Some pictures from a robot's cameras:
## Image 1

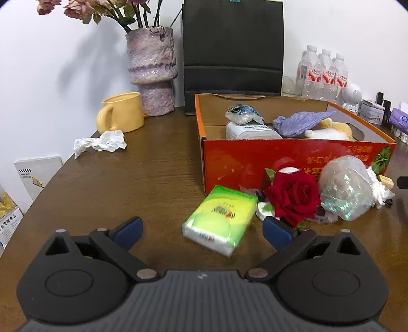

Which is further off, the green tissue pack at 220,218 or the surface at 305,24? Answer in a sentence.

The surface at 305,24 sits farther back.

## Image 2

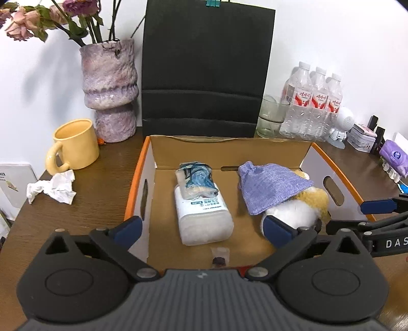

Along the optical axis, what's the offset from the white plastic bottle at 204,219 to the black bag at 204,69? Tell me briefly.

About 11.6cm.

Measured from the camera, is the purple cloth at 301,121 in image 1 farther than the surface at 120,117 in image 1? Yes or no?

no

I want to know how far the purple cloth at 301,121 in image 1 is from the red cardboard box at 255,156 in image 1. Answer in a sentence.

I get 16.5cm.

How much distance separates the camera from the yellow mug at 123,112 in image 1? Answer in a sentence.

I'd estimate 38.0cm.

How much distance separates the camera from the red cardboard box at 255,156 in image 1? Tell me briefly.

Close to 19.1cm.

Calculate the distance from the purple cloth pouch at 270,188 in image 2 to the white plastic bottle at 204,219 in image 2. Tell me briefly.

Around 10.4cm.

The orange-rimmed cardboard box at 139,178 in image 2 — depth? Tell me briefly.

Maybe 23.7cm.

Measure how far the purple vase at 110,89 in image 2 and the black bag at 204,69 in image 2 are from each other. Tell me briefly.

Around 20.0cm, point to point.

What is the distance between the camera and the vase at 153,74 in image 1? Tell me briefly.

41.9cm.

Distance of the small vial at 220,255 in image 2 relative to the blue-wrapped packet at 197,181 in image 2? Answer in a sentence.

That's roughly 10.2cm.

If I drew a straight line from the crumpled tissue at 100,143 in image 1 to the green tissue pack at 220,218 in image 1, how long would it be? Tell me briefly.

29.1cm or so.

